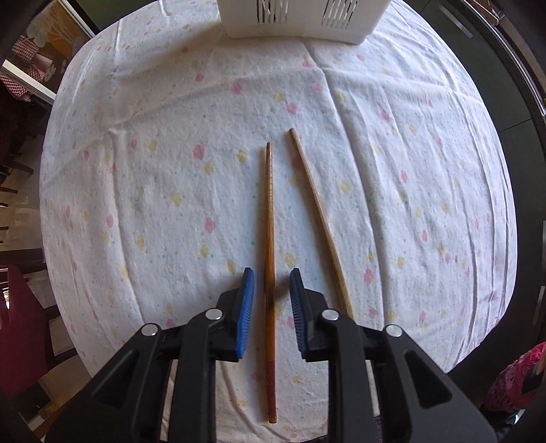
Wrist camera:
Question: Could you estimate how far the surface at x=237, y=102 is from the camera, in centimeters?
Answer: 13.1 cm

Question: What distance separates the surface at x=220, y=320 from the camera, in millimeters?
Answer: 76 mm

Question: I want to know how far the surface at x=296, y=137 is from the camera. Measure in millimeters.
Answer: 129 mm

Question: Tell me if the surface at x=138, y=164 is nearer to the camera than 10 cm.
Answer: no

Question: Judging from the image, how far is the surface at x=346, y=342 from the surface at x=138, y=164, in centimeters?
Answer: 16.5 cm

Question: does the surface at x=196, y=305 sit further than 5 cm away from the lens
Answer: yes

